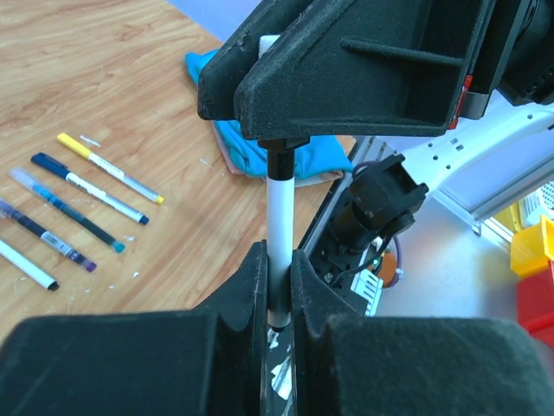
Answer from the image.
A string stretched from the spot at pixel (x=229, y=227) to the spot at pixel (x=210, y=102) would measure 36.1 cm.
A string stretched from the spot at pixel (x=408, y=270) to the spot at pixel (x=6, y=224) would measure 52.7 cm.
A string stretched from the spot at pixel (x=330, y=22) to the spot at pixel (x=396, y=186) would measure 34.4 cm.
The image puts the spot at pixel (x=396, y=186) at a depth of 39.9 cm.
As for the spot at pixel (x=6, y=224) and the spot at pixel (x=330, y=22), the farther away is the spot at pixel (x=6, y=224).
The depth of the spot at pixel (x=408, y=270) is 54.4 cm.
The z-distance from the camera to the spot at pixel (x=229, y=227) is 43.9 cm.
The distance from the camera to the spot at pixel (x=210, y=102) is 8.5 cm.
